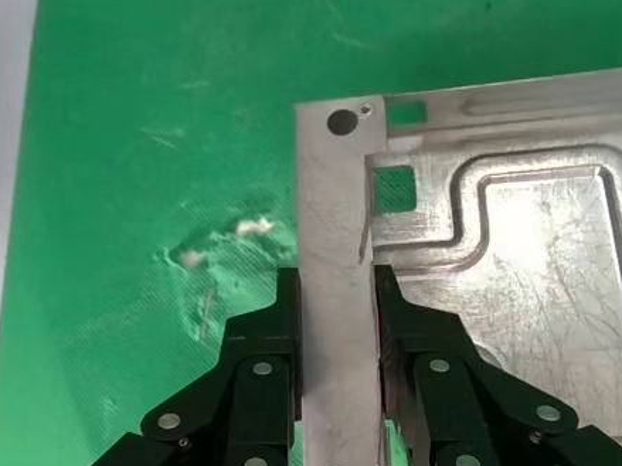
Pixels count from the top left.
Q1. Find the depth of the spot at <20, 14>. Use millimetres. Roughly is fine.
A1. 429 millimetres

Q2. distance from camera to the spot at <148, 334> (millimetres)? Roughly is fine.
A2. 214 millimetres

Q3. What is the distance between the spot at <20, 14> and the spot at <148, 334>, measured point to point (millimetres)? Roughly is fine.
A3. 319 millimetres

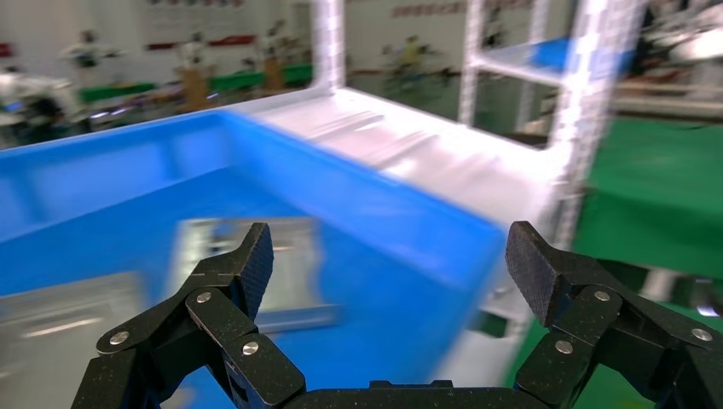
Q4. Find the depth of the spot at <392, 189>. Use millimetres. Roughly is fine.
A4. 375 millimetres

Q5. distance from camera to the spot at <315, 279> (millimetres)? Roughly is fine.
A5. 357 millimetres

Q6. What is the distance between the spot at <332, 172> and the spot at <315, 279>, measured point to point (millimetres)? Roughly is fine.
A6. 126 millimetres

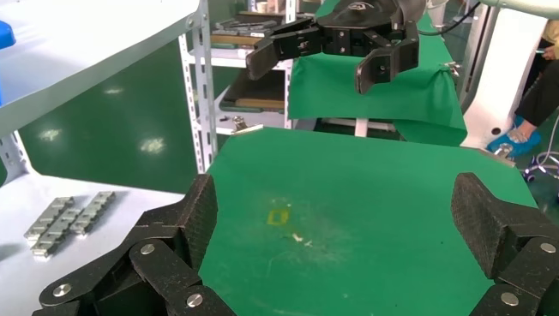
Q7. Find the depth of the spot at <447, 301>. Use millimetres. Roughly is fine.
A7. 465 millimetres

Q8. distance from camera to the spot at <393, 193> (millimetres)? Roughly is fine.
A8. 653 millimetres

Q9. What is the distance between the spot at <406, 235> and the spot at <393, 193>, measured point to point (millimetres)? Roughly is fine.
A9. 104 millimetres

